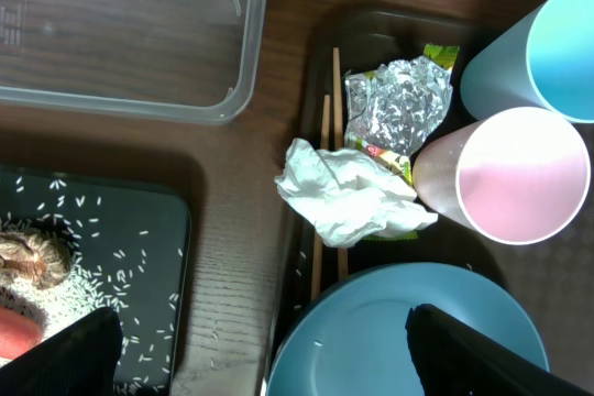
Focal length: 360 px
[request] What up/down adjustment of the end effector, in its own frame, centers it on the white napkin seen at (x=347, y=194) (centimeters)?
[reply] Move 3.3 centimeters down.
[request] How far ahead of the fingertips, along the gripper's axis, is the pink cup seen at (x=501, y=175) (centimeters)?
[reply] 15.5 centimeters in the pointing direction.
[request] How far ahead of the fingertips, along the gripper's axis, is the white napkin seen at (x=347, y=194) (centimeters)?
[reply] 15.1 centimeters in the pointing direction.
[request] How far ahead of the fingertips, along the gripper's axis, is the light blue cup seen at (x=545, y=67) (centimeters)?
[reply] 19.6 centimeters in the pointing direction.
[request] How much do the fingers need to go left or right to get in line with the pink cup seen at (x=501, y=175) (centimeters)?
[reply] My estimate is 16.2 centimeters right.
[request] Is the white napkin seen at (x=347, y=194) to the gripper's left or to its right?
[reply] Easy: right.
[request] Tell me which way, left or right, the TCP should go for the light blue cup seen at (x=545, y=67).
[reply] Right, as far as I can tell.
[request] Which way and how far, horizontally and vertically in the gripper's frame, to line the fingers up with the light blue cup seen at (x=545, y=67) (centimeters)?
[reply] Move 19.9 centimeters right and 4.5 centimeters up.
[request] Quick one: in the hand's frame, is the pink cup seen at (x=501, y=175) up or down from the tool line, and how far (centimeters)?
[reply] It's 2.1 centimeters down.
